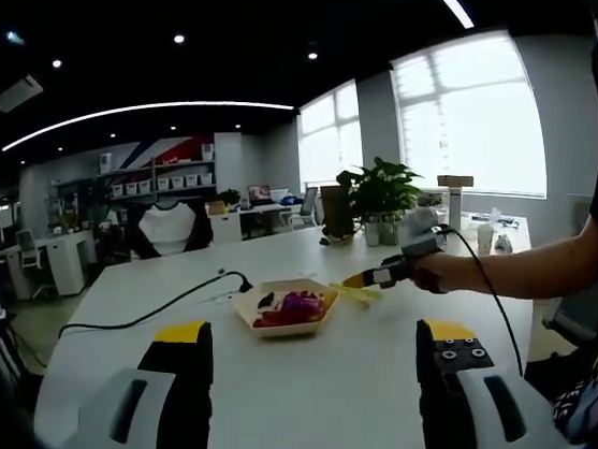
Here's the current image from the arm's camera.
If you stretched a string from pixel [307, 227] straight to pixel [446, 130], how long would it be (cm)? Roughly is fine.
198 cm

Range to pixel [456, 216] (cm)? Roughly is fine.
90 cm

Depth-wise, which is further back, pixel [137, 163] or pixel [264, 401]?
pixel [137, 163]

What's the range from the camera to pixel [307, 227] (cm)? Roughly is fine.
276 cm

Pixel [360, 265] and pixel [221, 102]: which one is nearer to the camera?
pixel [360, 265]

